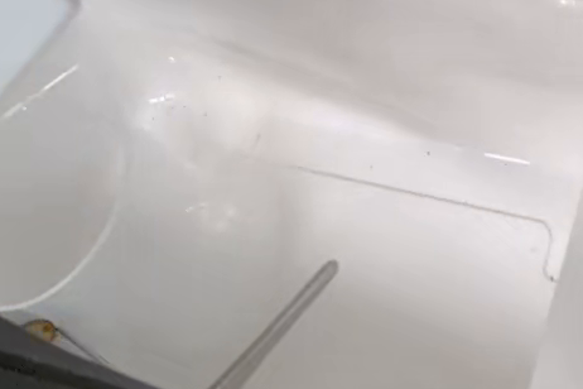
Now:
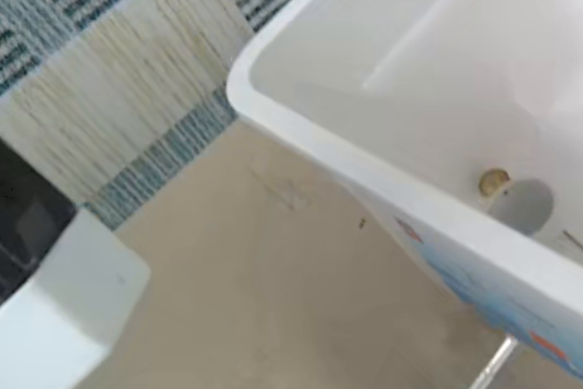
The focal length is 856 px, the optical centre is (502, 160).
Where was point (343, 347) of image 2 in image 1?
out of view
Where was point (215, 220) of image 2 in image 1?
out of view
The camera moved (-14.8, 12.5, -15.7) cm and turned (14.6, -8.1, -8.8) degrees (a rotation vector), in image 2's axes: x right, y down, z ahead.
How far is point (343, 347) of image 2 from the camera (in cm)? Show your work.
Match in image 1: out of view, so can't triangulate
Estimated depth ≈ 50.9 cm
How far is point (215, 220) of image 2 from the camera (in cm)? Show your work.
Match in image 1: out of view, so can't triangulate
Estimated depth ≈ 62.7 cm
